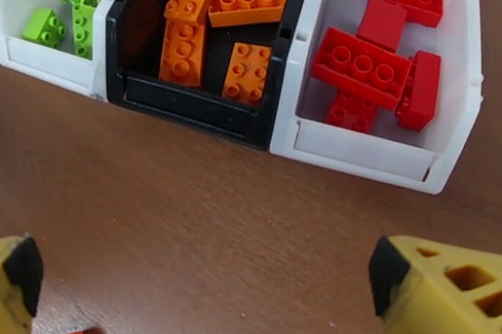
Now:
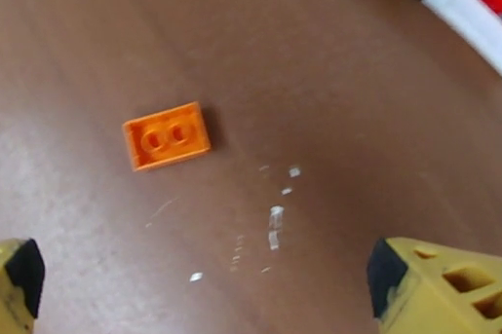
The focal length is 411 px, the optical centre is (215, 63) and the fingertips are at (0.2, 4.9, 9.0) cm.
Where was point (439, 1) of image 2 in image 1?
[284, 149]
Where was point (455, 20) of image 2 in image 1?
[312, 159]
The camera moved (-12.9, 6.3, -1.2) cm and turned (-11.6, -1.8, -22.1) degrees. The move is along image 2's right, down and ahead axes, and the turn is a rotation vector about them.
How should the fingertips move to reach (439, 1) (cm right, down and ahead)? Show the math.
Same point in image 1: (284, 149)
Lens distortion: too large to triangulate
Depth ≈ 26.8 cm
Right of the camera ≈ 16.7 cm
Down from the camera ≈ -4.6 cm
From the fingertips = (right, down, depth) - fingertips = (16.7, -4.6, 26.8) - (0.2, 4.9, 9.0) = (16.5, -9.5, 17.8) cm
If I closed now, would that point be between the fingertips? no
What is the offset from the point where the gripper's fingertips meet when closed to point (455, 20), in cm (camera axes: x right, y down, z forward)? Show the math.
Same point in image 1: (312, 159)
Lens distortion: too large to triangulate
Depth ≈ 26.8 cm
Right of the camera ≈ 18.2 cm
Down from the camera ≈ -3.2 cm
From the fingertips = (right, down, depth) - fingertips = (18.2, -3.2, 26.8) - (0.2, 4.9, 9.0) = (18.0, -8.1, 17.8) cm
If I closed now, would that point be between the fingertips? no
